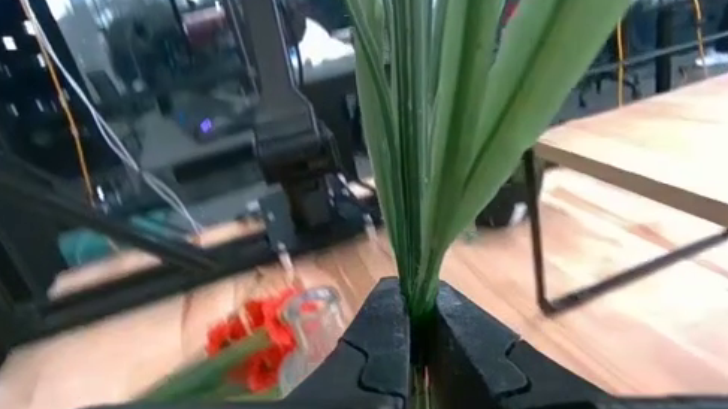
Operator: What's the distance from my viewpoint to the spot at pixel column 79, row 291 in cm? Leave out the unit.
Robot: 58.6
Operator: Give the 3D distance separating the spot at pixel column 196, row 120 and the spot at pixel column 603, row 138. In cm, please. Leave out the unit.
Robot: 104.2
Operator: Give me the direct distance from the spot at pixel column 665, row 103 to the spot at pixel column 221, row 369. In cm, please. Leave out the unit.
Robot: 37.7
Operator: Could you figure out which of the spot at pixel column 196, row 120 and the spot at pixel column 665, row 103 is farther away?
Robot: spot at pixel column 196, row 120
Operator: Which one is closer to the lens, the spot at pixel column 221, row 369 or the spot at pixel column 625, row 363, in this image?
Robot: spot at pixel column 625, row 363
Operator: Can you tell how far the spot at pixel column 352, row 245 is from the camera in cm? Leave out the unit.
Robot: 57.5
